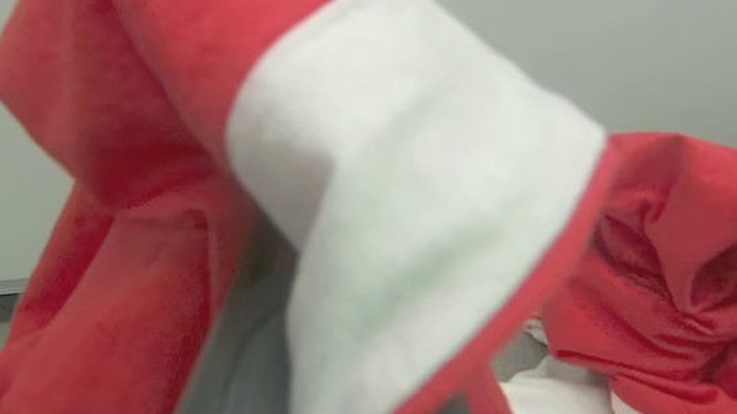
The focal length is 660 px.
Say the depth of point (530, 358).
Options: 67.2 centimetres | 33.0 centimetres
33.0 centimetres
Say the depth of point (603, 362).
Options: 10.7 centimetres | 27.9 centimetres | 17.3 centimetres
27.9 centimetres
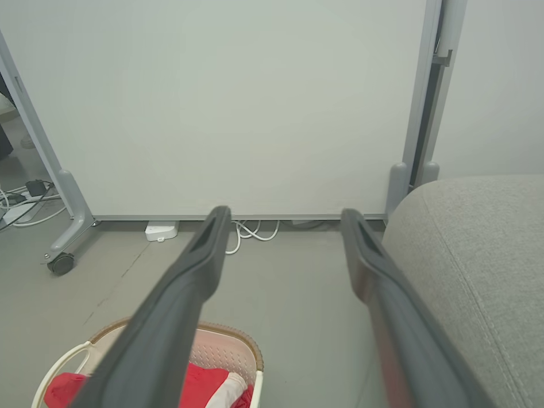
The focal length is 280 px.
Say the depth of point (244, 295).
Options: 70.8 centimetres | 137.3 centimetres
70.8 centimetres
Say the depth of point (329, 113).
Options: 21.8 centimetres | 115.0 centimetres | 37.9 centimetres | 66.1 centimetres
66.1 centimetres
